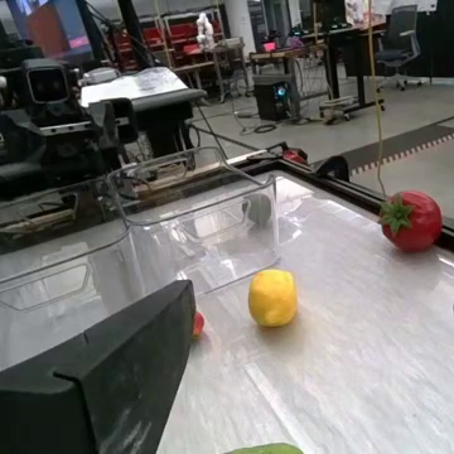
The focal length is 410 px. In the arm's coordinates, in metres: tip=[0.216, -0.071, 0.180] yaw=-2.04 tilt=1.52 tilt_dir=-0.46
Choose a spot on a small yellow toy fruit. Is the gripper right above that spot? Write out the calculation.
Small yellow toy fruit: at (273, 289)
Spot straight below the gripper: below the image
Gap right in the image ≈ -0.046 m
Gap up in the image ≈ 0.231 m
Image right, in the arm's axes = (cos(yaw), sin(yaw)) = (cos(-2.04), sin(-2.04)) = (-0.452, -0.892)
Image up, in the arm's axes = (-sin(yaw), cos(yaw)) = (0.892, -0.452)
Move = gap right · image right + gap up · image up = -0.046 · (-0.452, -0.892) + 0.231 · (0.892, -0.452) = (0.227, -0.063) m
Goal = tip + move = (0.216, -0.071) + (0.227, -0.063) = (0.443, -0.134) m
Length of the move = √(0.227² + (-0.063)²) = 0.236 m
Lined up (within 0.02 m)? 0.236 ≥ 0.02, so no
